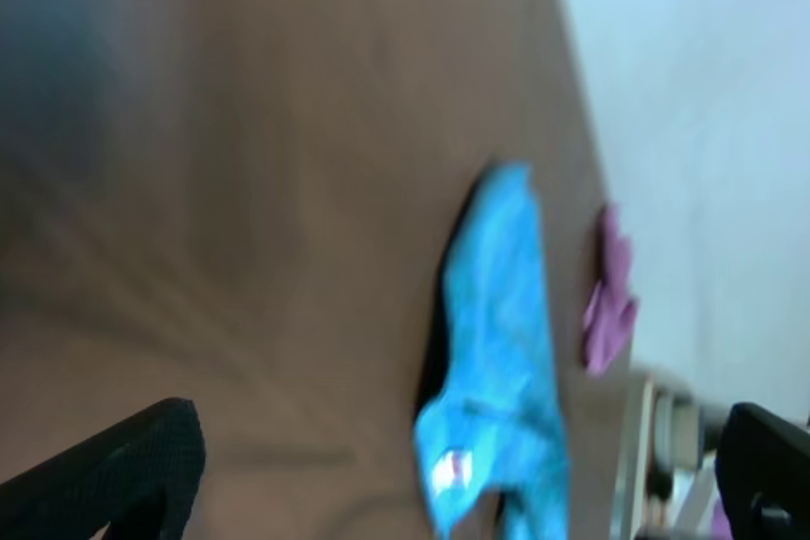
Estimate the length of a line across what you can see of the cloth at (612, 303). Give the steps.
Physical span: about 19.2 cm
Edges: (602, 371), (623, 237)
Apparent span = sqrt((623 - 602)^2 + (371 - 237)^2) = 136 px
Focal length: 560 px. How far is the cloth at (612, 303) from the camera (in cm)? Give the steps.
Distance from the camera = focal length * physical span / apparent span = 560 * 19.2 / 136 = 79.1 cm
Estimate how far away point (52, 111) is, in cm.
15.7
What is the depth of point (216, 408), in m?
0.210
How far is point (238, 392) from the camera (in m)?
0.219
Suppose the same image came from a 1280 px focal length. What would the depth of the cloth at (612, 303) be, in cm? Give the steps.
Distance from the camera = focal length * physical span / apparent span = 1280 * 19.2 / 136 = 180.7 cm
